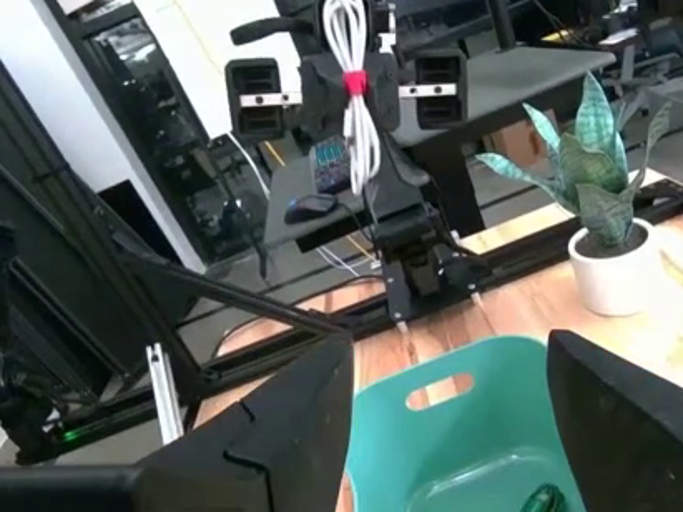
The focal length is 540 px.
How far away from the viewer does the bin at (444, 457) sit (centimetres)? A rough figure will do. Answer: About 47 centimetres
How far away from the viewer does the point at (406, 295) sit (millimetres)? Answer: About 727 millimetres
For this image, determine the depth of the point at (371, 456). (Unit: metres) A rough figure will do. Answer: About 0.44 metres
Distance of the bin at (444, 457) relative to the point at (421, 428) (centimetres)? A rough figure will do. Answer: About 4 centimetres
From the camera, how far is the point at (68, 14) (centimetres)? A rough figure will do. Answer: About 340 centimetres
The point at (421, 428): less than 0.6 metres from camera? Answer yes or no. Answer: Yes
